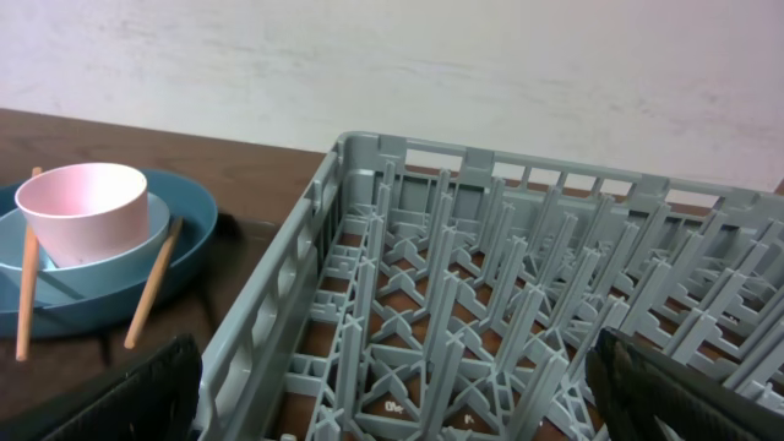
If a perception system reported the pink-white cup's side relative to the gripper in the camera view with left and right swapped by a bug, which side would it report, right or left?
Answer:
right
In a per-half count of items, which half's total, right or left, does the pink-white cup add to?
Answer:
left
